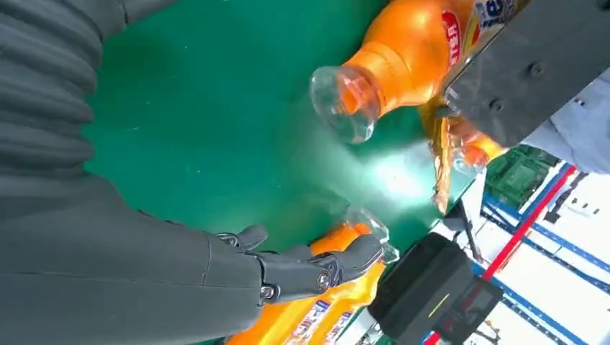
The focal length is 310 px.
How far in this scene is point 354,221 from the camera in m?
0.369

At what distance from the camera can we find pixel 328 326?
0.404 meters

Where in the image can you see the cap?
(344, 105)

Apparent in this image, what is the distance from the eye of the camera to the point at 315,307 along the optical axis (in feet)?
1.126

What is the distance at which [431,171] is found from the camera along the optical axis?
512 millimetres

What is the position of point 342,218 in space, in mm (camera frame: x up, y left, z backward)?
(-55, -47, -391)

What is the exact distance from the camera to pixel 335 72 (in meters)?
0.207

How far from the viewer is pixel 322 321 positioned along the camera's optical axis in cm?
38.1

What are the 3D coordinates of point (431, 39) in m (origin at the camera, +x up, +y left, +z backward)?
(0.095, -0.088, -0.217)

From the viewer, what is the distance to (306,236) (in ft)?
1.170

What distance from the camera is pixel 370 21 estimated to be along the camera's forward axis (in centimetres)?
24.0
